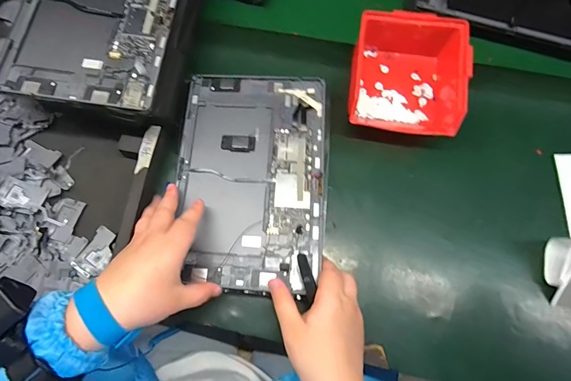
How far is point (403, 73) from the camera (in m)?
0.380
